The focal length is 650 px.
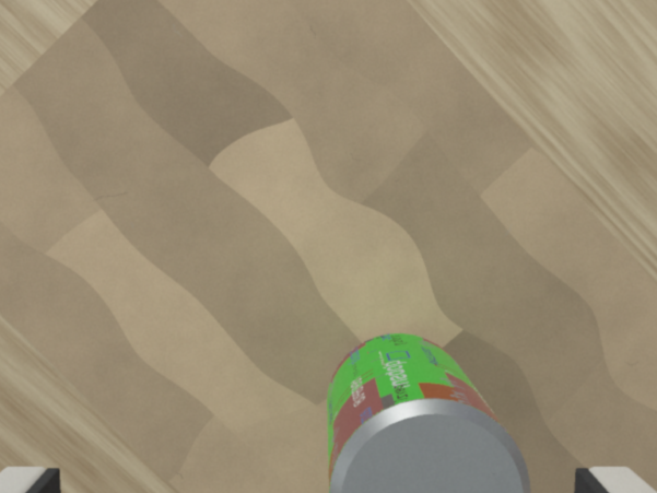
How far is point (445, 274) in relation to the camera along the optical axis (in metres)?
0.336

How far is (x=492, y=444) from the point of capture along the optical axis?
0.231m

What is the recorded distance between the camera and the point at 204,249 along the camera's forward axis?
333mm

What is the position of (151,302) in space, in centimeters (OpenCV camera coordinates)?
(-9.2, 2.9, 33.6)

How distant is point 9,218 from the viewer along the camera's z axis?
33.1 centimetres

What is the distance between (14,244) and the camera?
1.089 ft

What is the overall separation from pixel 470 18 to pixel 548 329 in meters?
0.165

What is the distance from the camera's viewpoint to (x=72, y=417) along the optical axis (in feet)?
1.130

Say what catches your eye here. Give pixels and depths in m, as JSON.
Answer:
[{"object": "can", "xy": [417, 436], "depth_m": 0.230}]

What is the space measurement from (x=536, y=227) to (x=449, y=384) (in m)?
0.117

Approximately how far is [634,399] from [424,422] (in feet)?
0.566

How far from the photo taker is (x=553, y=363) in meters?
0.341

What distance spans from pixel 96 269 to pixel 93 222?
0.96 inches

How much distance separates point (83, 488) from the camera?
349 millimetres

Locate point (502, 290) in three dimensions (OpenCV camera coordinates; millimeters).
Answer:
(91, 23, 337)
